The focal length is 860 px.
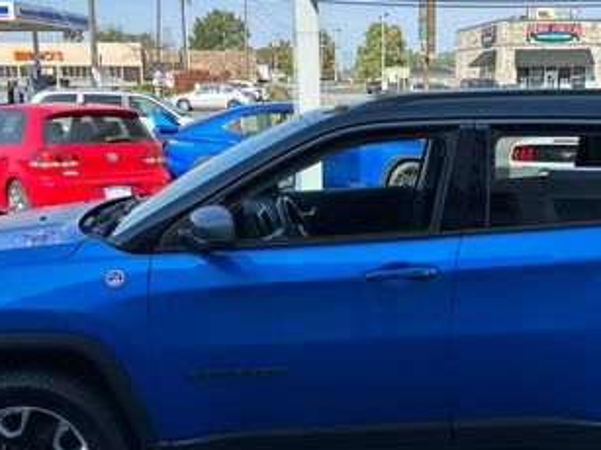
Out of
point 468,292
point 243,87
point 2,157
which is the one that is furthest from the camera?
point 243,87

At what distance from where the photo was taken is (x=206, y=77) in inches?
3022

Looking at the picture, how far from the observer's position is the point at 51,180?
428 inches

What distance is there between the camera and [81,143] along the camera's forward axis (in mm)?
11011

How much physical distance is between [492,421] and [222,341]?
111 centimetres

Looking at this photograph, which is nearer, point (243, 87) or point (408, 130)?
point (408, 130)

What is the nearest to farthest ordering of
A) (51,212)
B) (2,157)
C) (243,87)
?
1. (51,212)
2. (2,157)
3. (243,87)

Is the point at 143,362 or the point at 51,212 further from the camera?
the point at 51,212

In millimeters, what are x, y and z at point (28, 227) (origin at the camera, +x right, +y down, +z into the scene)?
(-1211, 19, 4046)

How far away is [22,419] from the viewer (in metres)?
3.53

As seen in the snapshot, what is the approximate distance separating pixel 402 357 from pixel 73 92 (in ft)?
61.4

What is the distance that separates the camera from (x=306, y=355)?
3.31 meters

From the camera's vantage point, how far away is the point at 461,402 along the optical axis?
3.33m

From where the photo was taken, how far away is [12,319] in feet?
11.1

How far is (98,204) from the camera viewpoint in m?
4.59

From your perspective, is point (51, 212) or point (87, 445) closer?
point (87, 445)

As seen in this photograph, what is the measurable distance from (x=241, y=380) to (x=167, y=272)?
50 cm

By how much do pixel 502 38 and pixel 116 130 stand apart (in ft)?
168

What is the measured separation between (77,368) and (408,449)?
137cm

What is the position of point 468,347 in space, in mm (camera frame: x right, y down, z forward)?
(650, 472, 3264)

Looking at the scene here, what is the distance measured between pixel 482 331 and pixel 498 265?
0.26 meters

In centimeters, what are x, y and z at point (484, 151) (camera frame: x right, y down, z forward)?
(74, -29, 341)

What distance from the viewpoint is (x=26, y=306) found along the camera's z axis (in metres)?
3.38
